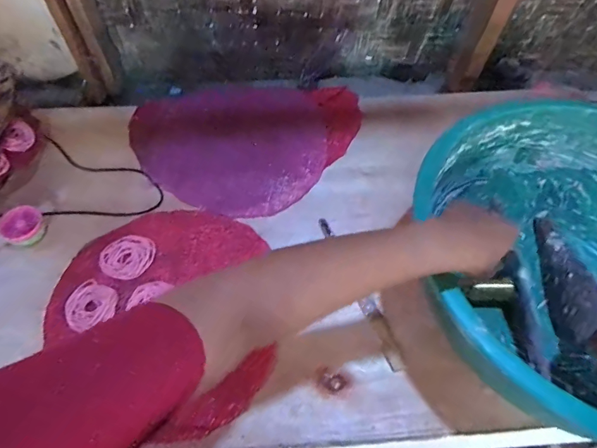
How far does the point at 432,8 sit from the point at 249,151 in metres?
0.552

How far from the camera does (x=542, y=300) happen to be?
2.070 ft

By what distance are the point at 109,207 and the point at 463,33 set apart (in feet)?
2.770

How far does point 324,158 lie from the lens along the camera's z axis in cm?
78.5

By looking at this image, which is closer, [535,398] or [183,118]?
[535,398]

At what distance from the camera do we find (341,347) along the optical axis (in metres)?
0.700

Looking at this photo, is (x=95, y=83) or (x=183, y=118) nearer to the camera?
(x=183, y=118)

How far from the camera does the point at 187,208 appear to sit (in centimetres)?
71.0

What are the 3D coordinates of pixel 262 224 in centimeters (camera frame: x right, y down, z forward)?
(-6.3, 0.0, 71.1)

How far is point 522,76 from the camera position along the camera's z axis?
106.0 centimetres

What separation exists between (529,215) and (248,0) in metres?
0.725

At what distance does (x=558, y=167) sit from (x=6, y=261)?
92.5 cm

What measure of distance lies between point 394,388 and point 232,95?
2.110 ft

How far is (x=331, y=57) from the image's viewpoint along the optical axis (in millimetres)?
1014

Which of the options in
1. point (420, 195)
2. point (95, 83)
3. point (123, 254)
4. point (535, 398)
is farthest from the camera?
point (95, 83)

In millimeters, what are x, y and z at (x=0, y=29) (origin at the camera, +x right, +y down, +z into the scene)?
(-672, -440, 911)

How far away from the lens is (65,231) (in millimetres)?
704

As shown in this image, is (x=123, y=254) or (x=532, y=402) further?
(x=123, y=254)

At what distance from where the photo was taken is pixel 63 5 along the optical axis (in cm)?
79.0

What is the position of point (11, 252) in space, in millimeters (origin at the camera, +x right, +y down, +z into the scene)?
(-478, 46, 687)

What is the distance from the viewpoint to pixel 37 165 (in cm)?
76.4

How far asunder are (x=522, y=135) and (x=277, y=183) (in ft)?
1.336

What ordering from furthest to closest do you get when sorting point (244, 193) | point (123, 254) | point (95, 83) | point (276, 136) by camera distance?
point (95, 83) → point (276, 136) → point (244, 193) → point (123, 254)
